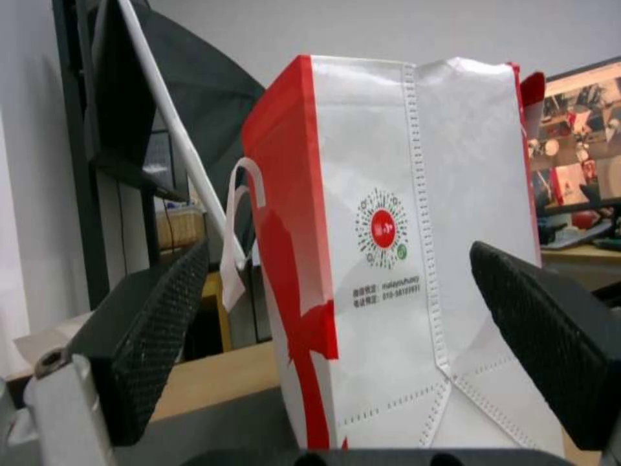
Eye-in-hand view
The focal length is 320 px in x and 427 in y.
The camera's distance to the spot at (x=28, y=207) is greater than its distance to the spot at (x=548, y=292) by 66.9 cm.
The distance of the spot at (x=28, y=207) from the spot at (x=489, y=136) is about 96.5 cm.
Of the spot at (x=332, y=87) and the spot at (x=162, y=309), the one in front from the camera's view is the spot at (x=162, y=309).
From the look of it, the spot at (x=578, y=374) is 7.5 cm from the camera.
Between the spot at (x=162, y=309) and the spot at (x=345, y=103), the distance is 17.7 cm.
